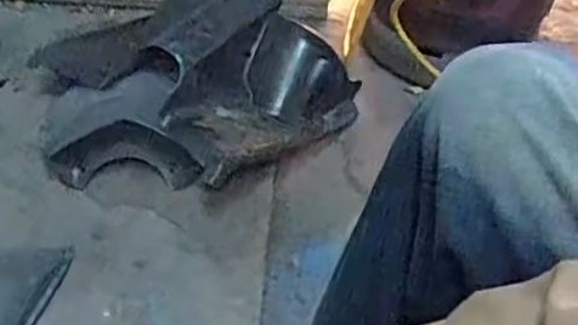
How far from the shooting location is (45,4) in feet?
4.213

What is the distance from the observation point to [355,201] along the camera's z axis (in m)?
1.013

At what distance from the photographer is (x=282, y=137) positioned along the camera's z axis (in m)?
1.061

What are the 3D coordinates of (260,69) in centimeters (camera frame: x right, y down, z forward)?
(-4.2, -13.8, 106.8)

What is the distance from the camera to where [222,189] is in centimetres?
96.1

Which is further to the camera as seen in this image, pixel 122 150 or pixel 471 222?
pixel 122 150

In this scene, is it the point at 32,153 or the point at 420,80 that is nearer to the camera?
the point at 32,153

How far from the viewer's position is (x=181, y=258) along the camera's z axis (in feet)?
3.043

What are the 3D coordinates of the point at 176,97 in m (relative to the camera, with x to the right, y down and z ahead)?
(-0.159, -0.092, 1.013)

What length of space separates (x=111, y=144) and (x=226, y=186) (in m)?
0.170

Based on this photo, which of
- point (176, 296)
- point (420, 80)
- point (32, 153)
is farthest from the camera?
point (420, 80)

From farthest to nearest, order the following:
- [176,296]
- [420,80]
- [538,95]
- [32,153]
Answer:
[420,80] > [32,153] > [176,296] > [538,95]

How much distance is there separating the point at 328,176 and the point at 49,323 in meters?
0.417

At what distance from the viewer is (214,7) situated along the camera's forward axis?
1.035 meters

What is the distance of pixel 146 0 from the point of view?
4.173 ft

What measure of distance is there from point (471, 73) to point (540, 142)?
2.32 inches

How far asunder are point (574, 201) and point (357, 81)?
2.548ft

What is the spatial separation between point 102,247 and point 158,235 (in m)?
0.073

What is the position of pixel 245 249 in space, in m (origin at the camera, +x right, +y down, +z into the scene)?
(-0.056, 0.113, 0.941)

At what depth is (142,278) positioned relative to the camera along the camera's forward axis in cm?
91.6

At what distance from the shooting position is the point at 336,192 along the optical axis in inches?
39.93

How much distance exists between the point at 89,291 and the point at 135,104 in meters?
0.258

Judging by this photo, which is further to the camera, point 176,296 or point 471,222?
point 176,296
